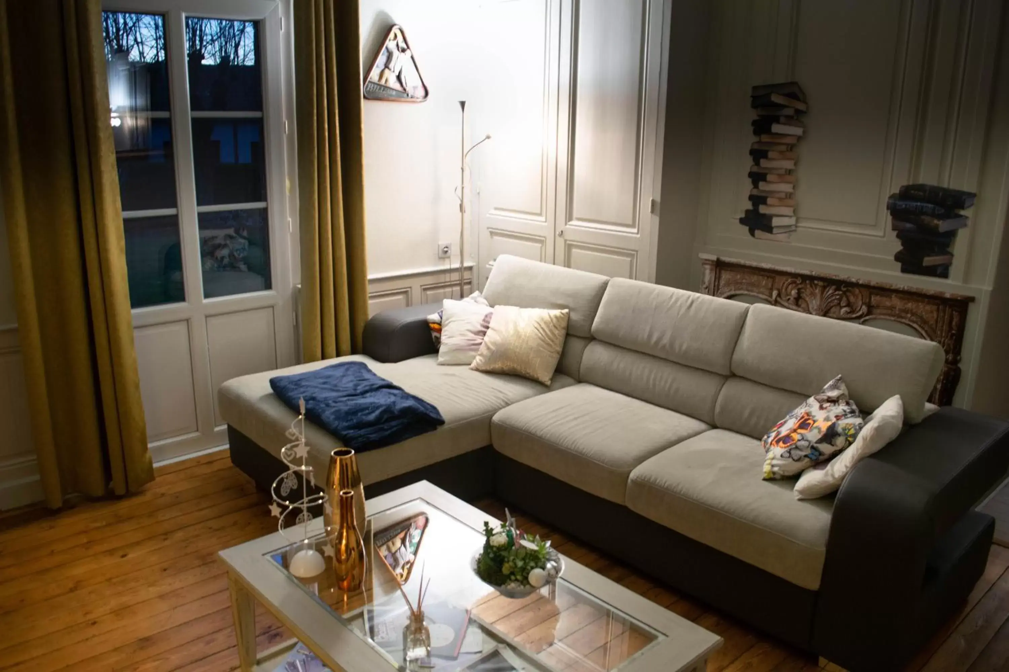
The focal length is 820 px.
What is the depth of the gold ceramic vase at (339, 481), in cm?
216.4
